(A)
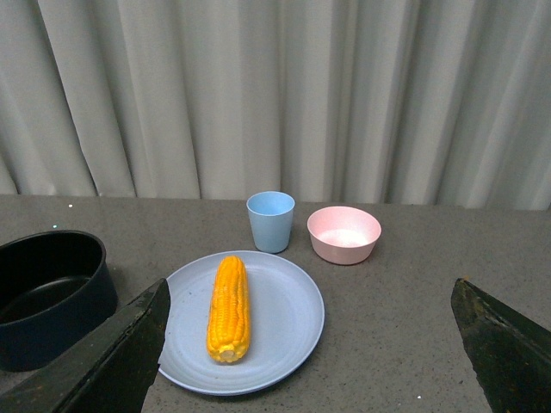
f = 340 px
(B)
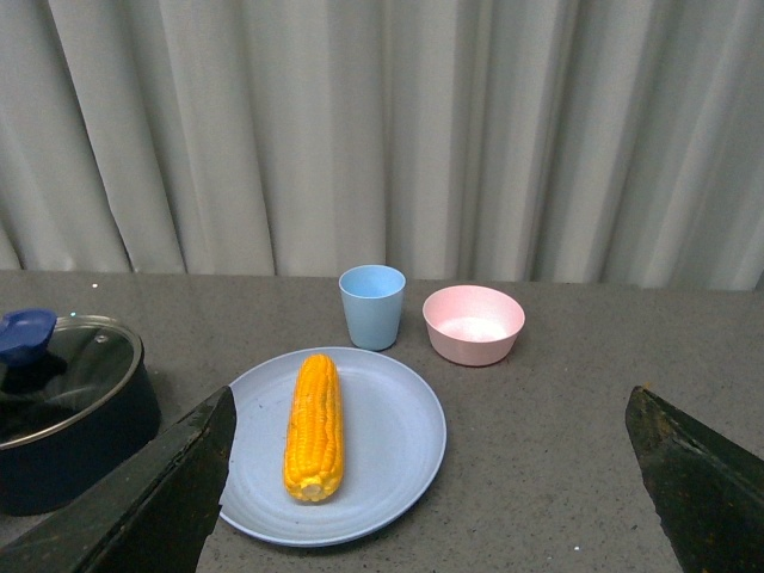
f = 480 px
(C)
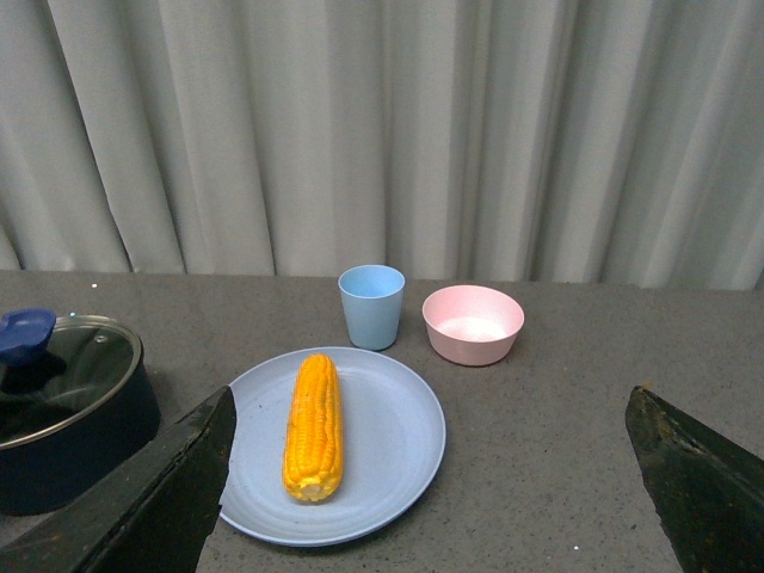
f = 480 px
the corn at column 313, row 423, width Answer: Roughly 0.047 m
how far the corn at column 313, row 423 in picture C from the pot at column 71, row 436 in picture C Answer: Roughly 0.187 m
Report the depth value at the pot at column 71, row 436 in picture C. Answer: Roughly 0.368 m
